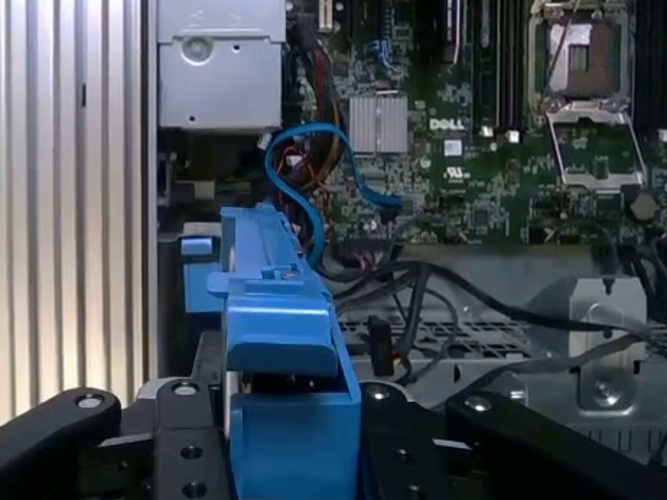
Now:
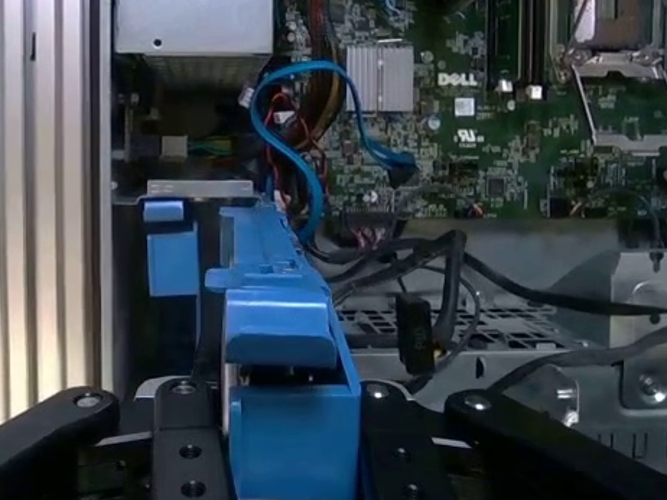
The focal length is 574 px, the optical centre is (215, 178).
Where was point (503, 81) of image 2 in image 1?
[484, 127]
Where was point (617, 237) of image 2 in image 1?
[591, 261]
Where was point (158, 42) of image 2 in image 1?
[192, 118]
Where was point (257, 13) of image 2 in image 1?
[269, 95]
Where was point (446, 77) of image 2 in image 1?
[437, 122]
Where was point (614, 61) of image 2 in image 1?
[584, 108]
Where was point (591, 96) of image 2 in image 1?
[565, 138]
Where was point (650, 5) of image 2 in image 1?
[618, 58]
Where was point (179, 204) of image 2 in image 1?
[209, 241]
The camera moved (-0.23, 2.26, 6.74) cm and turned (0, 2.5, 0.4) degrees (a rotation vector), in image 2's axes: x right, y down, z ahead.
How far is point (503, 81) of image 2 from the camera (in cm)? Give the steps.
In image 1: (484, 127)
Lens distortion: small
With the camera's turn undone = (484, 127) rotated by (0, -2.5, -0.4) degrees = (454, 126)
Shift in x = 454 − 503 = -49 px
Pixels from centre = 454 − 215 = 239 px
Depth = (focal length × move right − pixels from centre × move ahead) ÷ shift = (574 × (-0.23) − 239 × 6.74) ÷ (-49) = (-132.02 − 1610.86) ÷ (-49) = -1742.88 ÷ (-49) = 35.6 cm
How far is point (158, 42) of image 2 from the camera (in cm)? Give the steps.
In image 1: (192, 118)
Lens distortion: small
With the camera's turn undone = (192, 118) rotated by (0, -2.5, -0.4) degrees = (166, 118)
Shift in y = 118 − 42 = 76 px
Pixels from centre = 118 − 178 = -60 px
Depth = (focal length × move down − pixels from centre × move ahead) ÷ shift = (574 × 2.26 − (-60) × 6.74) ÷ 76 = (1297.24 − (-404.4)) ÷ 76 = 1701.64 ÷ 76 = 22.4 cm
